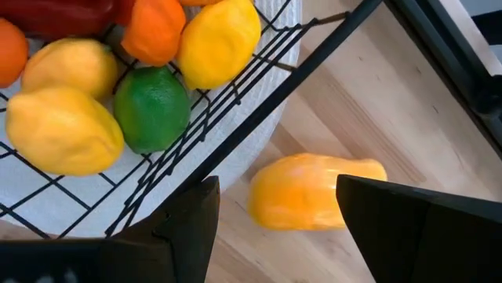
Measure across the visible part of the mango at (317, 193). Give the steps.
Real size ~ 5.8 cm
Endpoints: (317, 154), (317, 230)
Apparent size = 230 - 154 = 76 px
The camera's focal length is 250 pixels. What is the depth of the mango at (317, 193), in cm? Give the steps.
Distance from the camera = focal length * real size / apparent size = 250 * 5.8 / 76 = 19.1 cm
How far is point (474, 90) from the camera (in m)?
0.206
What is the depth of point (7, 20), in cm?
15.7
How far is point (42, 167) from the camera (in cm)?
13.8
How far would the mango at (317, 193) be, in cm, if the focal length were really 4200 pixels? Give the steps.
Distance from the camera = focal length * real size / apparent size = 4200 * 5.8 / 76 = 320.5 cm
